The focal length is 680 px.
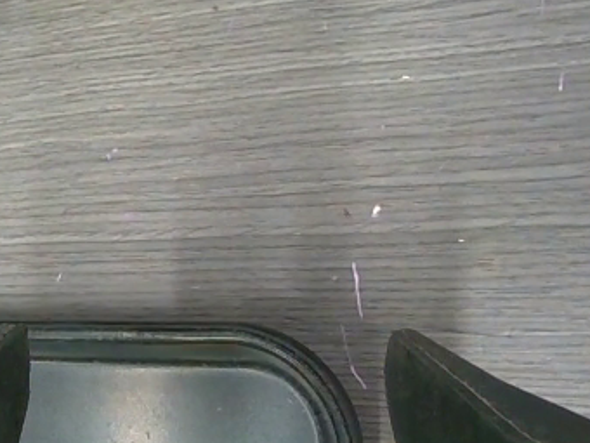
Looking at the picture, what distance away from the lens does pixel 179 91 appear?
0.23 m

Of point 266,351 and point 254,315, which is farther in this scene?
point 254,315

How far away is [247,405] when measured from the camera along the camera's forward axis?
0.21m

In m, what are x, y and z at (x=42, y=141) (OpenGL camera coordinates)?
(-0.092, 0.029, -0.243)

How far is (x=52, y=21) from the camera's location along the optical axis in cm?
24.6

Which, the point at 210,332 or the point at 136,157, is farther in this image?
the point at 136,157

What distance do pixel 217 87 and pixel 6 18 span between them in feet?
0.30

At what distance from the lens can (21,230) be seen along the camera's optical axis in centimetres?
24.1

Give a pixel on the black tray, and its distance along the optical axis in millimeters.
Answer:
[337, 426], 198 millimeters

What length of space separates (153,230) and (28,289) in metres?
0.05

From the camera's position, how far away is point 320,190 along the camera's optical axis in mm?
218

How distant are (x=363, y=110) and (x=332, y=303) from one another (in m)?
0.06

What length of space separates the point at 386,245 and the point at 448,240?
0.72 inches

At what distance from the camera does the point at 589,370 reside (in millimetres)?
197

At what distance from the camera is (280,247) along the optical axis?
0.720ft

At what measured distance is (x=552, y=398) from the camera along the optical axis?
198 mm

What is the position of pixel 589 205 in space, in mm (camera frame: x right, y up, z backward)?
(82, 4, -201)
